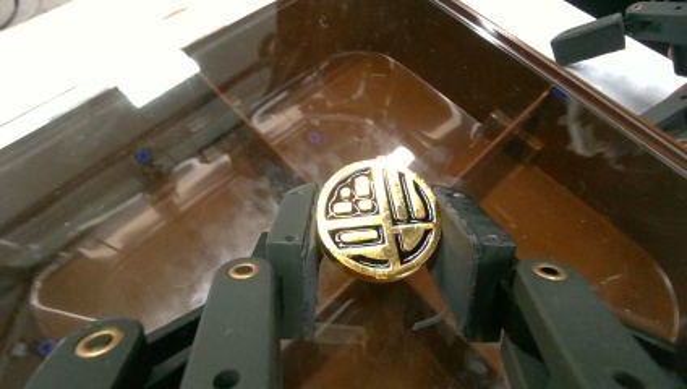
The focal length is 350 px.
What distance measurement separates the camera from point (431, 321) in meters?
0.171

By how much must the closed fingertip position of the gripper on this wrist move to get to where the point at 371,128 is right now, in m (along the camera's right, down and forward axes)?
(0.008, -0.048, 0.102)

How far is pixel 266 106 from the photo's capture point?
0.723ft

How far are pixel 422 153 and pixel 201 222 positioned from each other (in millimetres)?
130

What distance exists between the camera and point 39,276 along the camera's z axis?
17.2 centimetres

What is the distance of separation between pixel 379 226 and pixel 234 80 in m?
0.154

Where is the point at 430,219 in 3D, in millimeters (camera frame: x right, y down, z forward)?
(22, 6, 90)

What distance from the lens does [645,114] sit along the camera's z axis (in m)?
0.179

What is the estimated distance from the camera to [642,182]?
164 millimetres

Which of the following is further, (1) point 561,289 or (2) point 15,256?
(2) point 15,256

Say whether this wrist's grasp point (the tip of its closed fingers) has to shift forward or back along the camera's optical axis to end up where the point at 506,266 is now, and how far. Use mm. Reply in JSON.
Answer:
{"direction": "back", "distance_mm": 42}

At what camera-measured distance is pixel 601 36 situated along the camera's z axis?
0.759 ft

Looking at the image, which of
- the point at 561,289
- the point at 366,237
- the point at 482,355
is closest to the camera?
the point at 561,289

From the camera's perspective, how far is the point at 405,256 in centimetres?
8.7

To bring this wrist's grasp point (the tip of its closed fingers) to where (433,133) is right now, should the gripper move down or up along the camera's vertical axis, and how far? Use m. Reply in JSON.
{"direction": "up", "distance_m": 0.045}

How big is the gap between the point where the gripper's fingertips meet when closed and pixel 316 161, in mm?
98

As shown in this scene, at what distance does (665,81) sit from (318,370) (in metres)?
0.299

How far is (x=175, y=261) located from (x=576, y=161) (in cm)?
21.4

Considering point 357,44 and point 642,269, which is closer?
point 642,269

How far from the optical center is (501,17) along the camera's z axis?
28.0 centimetres

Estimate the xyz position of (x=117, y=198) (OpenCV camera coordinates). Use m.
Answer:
(-0.124, 0.002, 0.191)

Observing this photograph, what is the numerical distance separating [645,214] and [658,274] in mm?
34

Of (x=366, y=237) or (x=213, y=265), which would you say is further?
(x=213, y=265)

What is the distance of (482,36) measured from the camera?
0.600 ft

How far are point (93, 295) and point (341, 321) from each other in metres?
0.121

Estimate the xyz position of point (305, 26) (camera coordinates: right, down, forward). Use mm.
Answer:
(-23, -102, 213)

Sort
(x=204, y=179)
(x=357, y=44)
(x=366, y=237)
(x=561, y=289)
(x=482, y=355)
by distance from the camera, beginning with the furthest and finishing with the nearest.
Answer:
(x=357, y=44) > (x=204, y=179) > (x=482, y=355) > (x=366, y=237) > (x=561, y=289)
